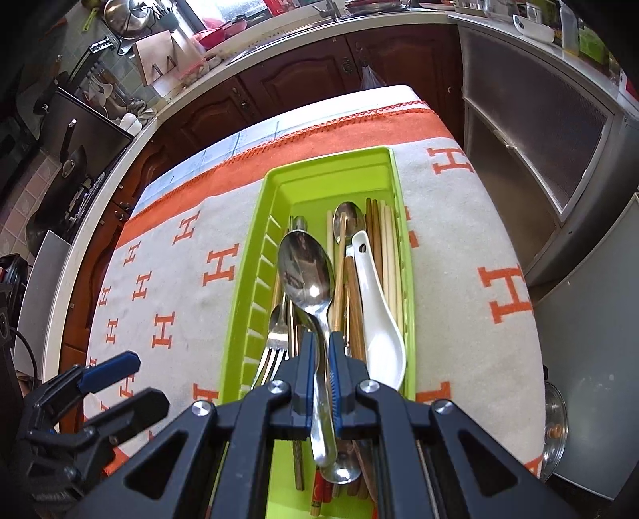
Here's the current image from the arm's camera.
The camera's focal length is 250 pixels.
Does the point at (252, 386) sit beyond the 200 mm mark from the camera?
No
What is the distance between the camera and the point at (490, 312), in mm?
141 mm
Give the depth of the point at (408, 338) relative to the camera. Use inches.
4.5 in
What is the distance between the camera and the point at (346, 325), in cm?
15.7 cm
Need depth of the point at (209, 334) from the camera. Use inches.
8.4 in
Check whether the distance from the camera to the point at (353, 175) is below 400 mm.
Yes
